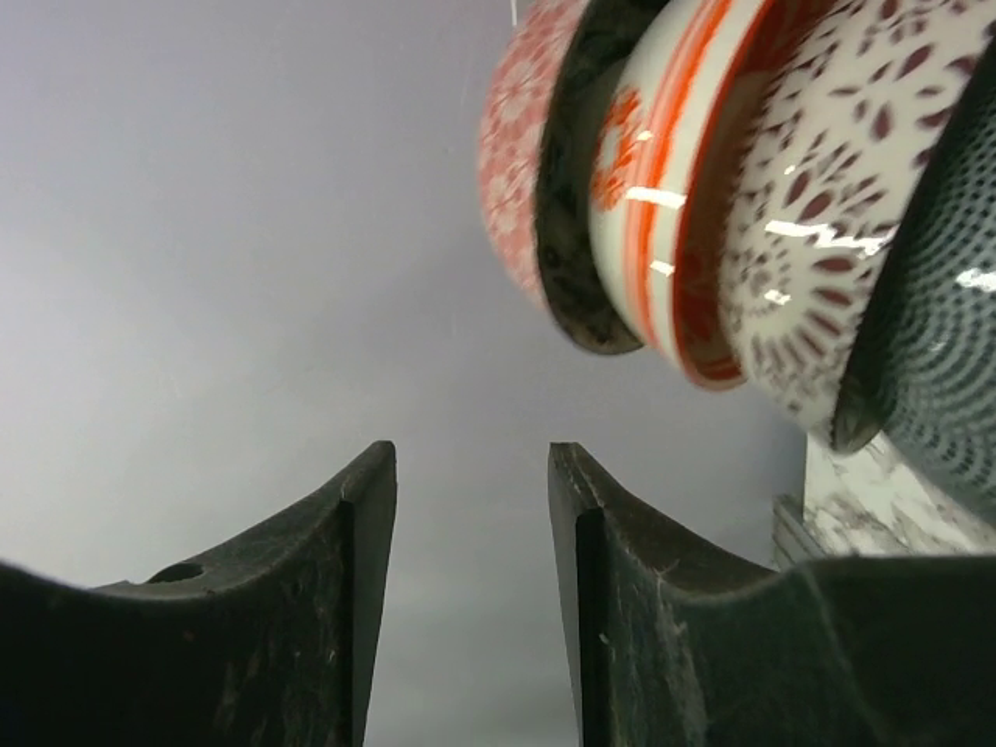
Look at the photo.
In this wrist-cam shot, is the bowl at (x=856, y=112) on the left or the right side of the fingers? Answer in a sentence.
Compared with the jaws, the bowl at (x=856, y=112) is off to the right.
Measured only along the gripper's pointing direction, how far away from the fingertips is the bowl at (x=856, y=112)? Use mm. Answer in a sentence.
For the fingertips to be even with the bowl at (x=856, y=112), the arm must advance 13 millimetres.
